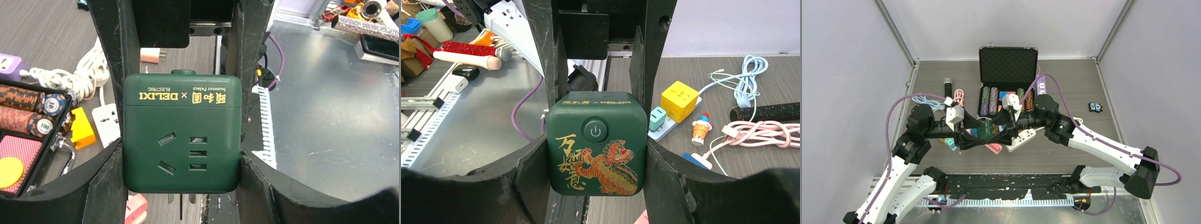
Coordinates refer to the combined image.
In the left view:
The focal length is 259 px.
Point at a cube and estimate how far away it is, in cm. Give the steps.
Position in the image: (180, 135)
Opposite edges: (182, 72), (182, 193)
Size in the image = 193 - 72 = 121 px
Physical size ≈ 5.7 cm
Distance = focal length * physical size / size in the image = 259 * 5.7 / 121 = 12.2 cm
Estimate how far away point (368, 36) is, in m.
0.751
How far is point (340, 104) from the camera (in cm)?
61.9
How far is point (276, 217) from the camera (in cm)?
7.2
